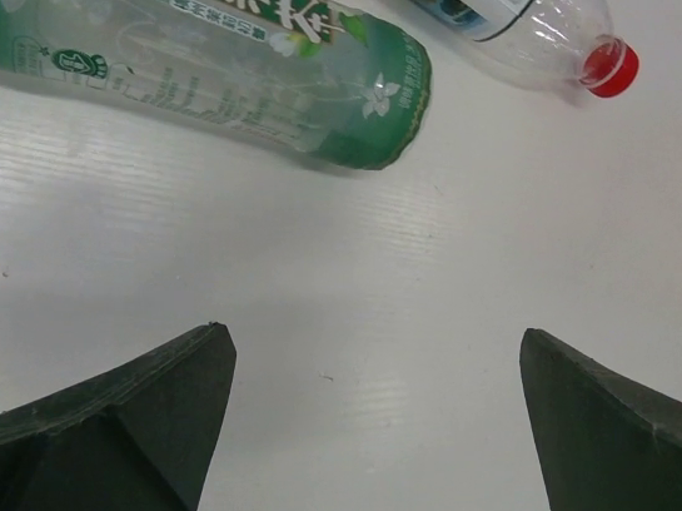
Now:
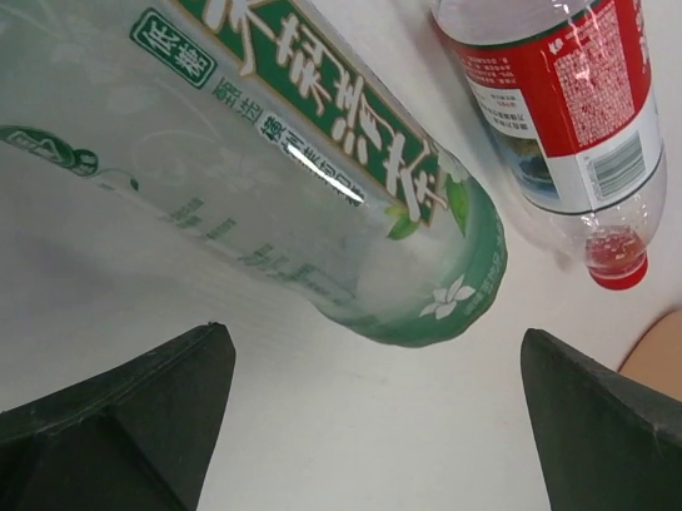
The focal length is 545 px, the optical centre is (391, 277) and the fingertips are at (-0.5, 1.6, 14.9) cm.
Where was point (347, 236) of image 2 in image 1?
[271, 65]
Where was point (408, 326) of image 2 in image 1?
[366, 131]
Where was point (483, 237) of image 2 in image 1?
[387, 45]
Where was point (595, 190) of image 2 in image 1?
out of view
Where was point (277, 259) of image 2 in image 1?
[239, 100]
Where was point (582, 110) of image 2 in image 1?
out of view
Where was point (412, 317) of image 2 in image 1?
[361, 120]
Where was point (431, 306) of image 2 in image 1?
[367, 105]
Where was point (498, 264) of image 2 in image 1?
[416, 65]
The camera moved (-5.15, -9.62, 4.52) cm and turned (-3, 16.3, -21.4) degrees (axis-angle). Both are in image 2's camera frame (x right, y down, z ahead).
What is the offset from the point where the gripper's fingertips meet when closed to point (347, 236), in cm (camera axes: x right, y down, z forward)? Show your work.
Same point in image 1: (271, 65)
Lens distortion: small
Without the rotation = (271, 65) rotated by (3, -16.3, 21.4) degrees = (198, -52)
Shift in y = -52 - 236 = -288 px
Pixels from centre = -52 - 277 = -329 px
Depth = (focal length * move down - pixels from centre * move ahead) / shift = (545 * (-9.62) - (-329) * 4.52) / (-288) = (-5242.9 - (-1487.08)) / (-288) = -3755.82 / (-288) = 13.0 cm
Right of the camera = (x - centre x) * depth / focal length = (347 - 391) * 13.0 / 545 = -1.0 cm
Down from the camera = (y - centre y) * depth / focal length = (236 - 277) * 13.0 / 545 = -1.0 cm
Offset = (right, down, depth) - fingertips = (-1.0, -1.0, 13.0) - (-0.5, 1.6, 14.9) = (-0.5, -2.6, -1.9) cm
Would the fingertips close on that exact spot? no
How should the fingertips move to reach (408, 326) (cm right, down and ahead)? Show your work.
Same point in image 1: (366, 131)
Lens distortion: small
Without the rotation = (366, 131) rotated by (3, -16.3, 21.4) degrees = (272, 65)
Shift in y = 65 - 326 = -261 px
Pixels from centre = 65 - 277 = -212 px
Depth = (focal length * move down - pixels from centre * move ahead) / shift = (545 * (-9.62) - (-212) * 4.52) / (-261) = (-5242.9 - (-958.24)) / (-261) = -4284.66 / (-261) = 16.4 cm
Right of the camera = (x - centre x) * depth / focal length = (408 - 391) * 16.4 / 545 = 0.5 cm
Down from the camera = (y - centre y) * depth / focal length = (326 - 277) * 16.4 / 545 = 1.5 cm
Offset = (right, down, depth) - fingertips = (0.5, 1.5, 16.4) - (-0.5, 1.6, 14.9) = (1.0, -0.1, 1.5) cm
Would the fingertips close on that exact spot? maybe
